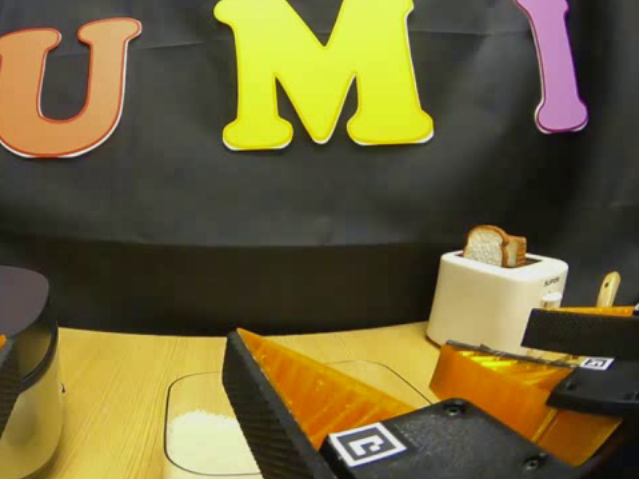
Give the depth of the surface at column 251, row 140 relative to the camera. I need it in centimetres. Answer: Its depth is about 63.3 centimetres.
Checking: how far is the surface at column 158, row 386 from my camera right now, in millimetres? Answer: Somewhere near 494 millimetres.
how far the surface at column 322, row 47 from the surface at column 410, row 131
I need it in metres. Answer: Just about 0.198 metres.
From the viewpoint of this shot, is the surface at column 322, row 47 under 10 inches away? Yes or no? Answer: No
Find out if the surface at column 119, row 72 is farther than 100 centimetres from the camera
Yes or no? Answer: No
